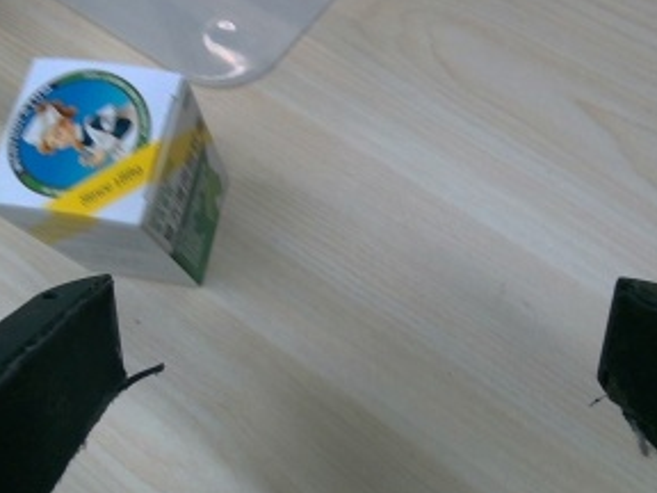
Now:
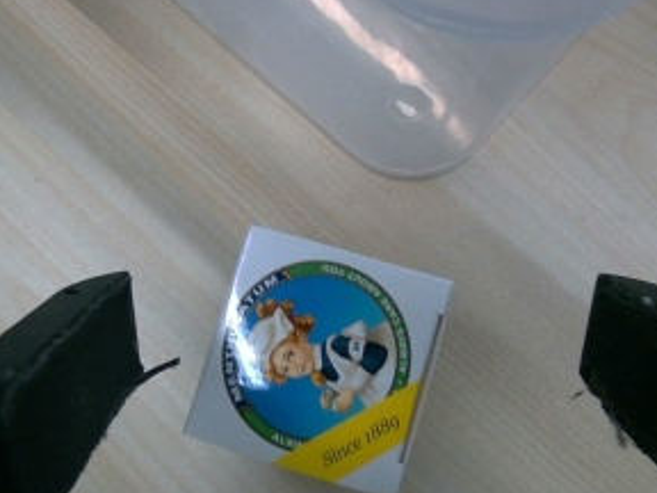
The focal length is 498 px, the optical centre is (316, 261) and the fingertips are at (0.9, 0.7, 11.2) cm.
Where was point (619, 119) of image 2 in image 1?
[393, 25]
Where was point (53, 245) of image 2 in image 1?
out of view
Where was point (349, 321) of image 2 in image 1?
[100, 104]
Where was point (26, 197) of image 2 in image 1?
out of view
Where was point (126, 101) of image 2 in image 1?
out of view
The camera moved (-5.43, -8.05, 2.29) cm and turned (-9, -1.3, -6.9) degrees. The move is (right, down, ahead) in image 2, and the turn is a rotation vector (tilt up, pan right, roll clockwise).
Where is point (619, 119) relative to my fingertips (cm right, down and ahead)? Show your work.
Match in image 1: (393, 25)
Lens distortion: small
Without the rotation = (393, 25) rotated by (9, 1.3, 6.9) degrees = (448, -67)
Shift in y = -67 - 119 = -186 px
Pixels from centre = -67 - 261 = -328 px
Depth = (focal length * move down - pixels from centre * move ahead) / shift = (498 * (-8.05) - (-328) * 2.29) / (-186) = (-4008.9 - (-751.12)) / (-186) = -3257.78 / (-186) = 17.5 cm
Right of the camera ~ 10.8 cm
Down from the camera ~ -5.0 cm
From the fingertips = (right, down, depth) - fingertips = (10.8, -5.0, 17.5) - (0.9, 0.7, 11.2) = (9.9, -5.7, 6.3) cm
Between the fingers? no
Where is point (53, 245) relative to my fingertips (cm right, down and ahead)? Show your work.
Match in image 1: out of view, so can't triangulate
Depth by eye ~ 17.3 cm
Right of the camera = (x - centre x) * depth / focal length = (53 - 316) * 17.3 / 498 = -9.1 cm
Down from the camera = (y - centre y) * depth / focal length = (245 - 261) * 17.3 / 498 = -0.6 cm
From the fingertips = (right, down, depth) - fingertips = (-9.1, -0.6, 17.3) - (0.9, 0.7, 11.2) = (-10.0, -1.3, 6.1) cm
Between the fingers? no
